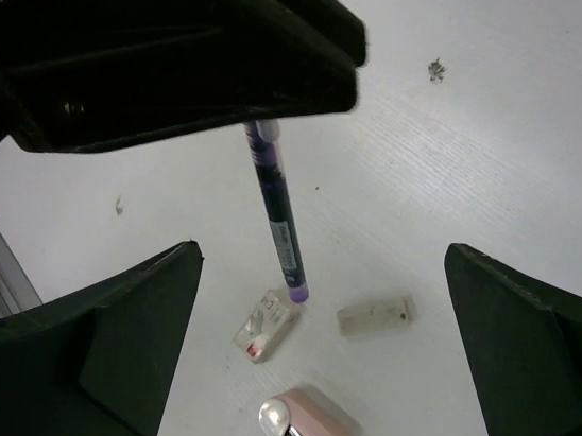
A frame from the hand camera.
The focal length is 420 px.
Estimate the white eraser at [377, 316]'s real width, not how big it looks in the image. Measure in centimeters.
About 2.0 centimeters.
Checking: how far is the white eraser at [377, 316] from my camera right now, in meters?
About 0.316 meters.
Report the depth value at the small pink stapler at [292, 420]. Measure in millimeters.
About 306 millimeters.
